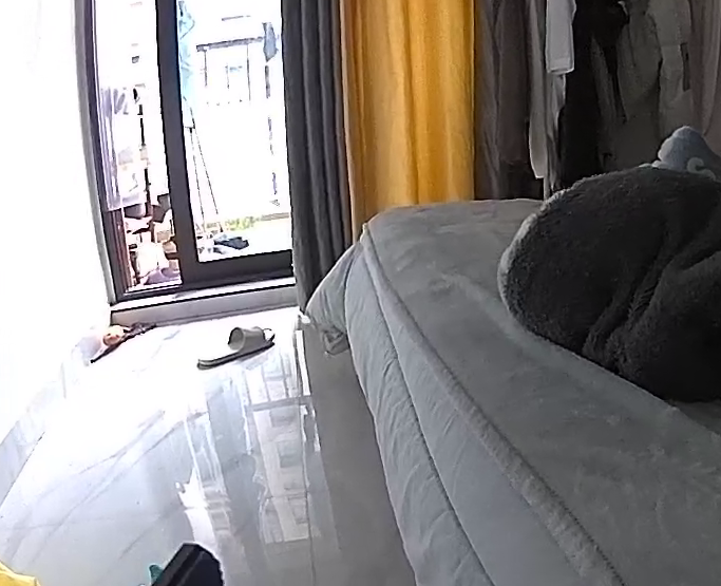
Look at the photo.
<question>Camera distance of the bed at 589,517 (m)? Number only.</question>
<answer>0.35</answer>
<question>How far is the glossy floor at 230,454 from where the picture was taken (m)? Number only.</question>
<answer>1.35</answer>
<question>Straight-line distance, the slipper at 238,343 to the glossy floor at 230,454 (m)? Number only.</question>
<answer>0.61</answer>
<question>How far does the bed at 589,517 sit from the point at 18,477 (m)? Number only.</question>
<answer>1.39</answer>
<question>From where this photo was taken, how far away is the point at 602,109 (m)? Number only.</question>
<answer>1.91</answer>
